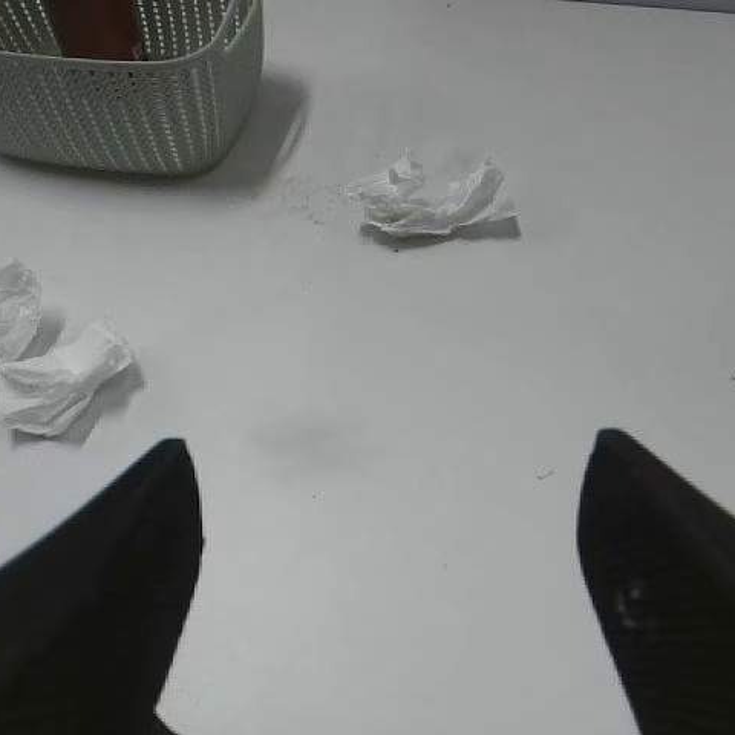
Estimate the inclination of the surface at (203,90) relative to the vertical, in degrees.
~17 degrees
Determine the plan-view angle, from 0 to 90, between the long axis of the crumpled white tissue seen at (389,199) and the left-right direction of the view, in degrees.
~8 degrees
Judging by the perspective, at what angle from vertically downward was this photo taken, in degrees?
~36 degrees
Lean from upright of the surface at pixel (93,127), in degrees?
~11 degrees
